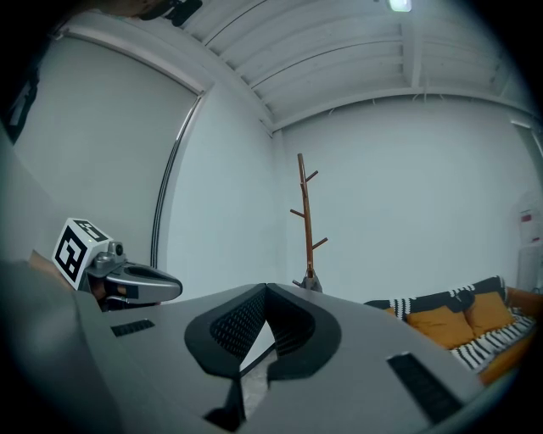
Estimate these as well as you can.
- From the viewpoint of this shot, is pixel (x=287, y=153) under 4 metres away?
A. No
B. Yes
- B.
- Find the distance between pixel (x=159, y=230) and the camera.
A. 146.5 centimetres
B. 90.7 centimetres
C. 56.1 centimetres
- C.
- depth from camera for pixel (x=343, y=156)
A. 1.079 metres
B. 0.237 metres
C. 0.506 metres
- A.
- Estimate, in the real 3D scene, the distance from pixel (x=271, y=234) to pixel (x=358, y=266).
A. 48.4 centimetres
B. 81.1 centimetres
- B.
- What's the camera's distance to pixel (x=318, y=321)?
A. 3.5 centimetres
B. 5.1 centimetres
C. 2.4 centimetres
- B.
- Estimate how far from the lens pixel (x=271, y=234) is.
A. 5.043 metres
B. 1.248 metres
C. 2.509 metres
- B.
